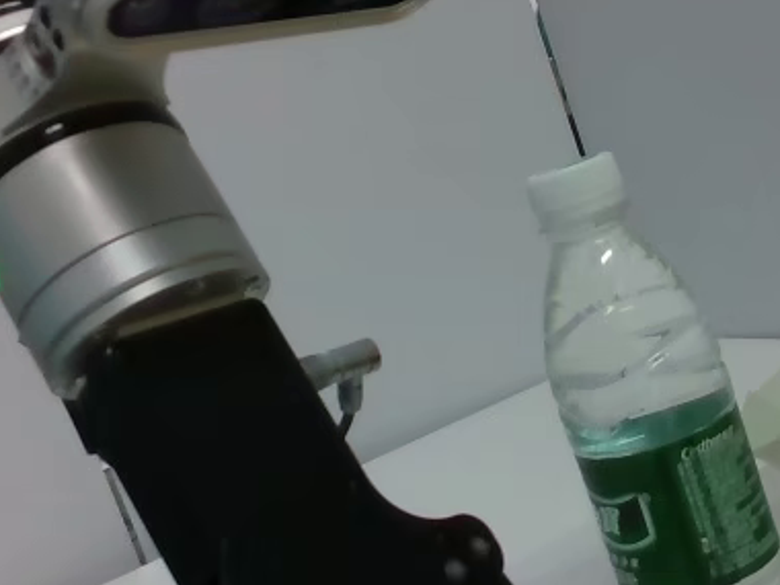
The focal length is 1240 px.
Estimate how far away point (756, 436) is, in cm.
51.9
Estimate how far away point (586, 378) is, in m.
0.424
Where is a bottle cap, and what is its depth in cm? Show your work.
Location: (583, 189)
Edge pixels: (531, 205), (621, 176)
Span in pixels = √((621 − 531)² + (205 − 176)²) = 95 px
Physical span ≈ 3.2 cm
Distance from the camera = focal length × physical span / span in pixels = 1240 × 3.2 / 95 = 41.8 cm
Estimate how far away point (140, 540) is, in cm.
85.1
